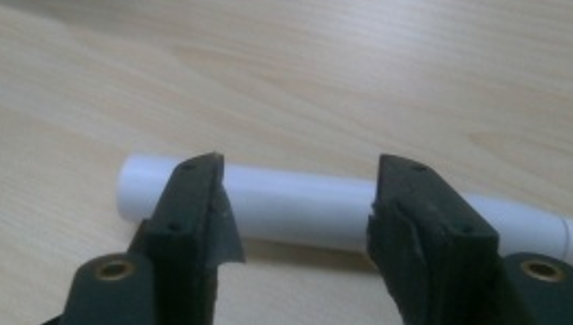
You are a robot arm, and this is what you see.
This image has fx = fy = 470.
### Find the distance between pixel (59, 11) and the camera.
25.3 centimetres from the camera.

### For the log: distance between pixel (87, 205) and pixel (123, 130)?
Roughly 3.9 centimetres.

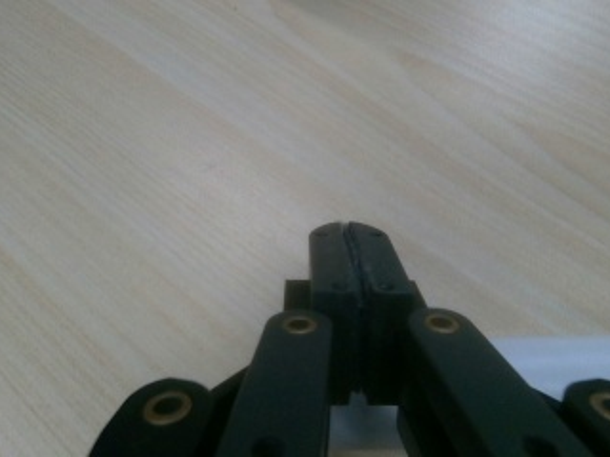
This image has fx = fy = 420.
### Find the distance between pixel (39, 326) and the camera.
12.8 centimetres from the camera.

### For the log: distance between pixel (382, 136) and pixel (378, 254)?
Roughly 7.4 centimetres.

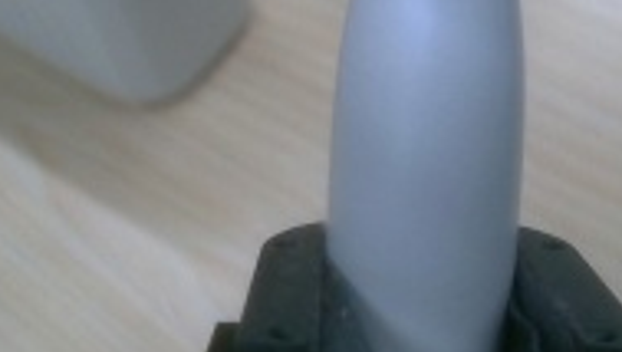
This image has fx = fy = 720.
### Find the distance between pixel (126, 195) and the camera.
24.9 centimetres from the camera.

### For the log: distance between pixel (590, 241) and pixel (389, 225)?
Roughly 17.2 centimetres.

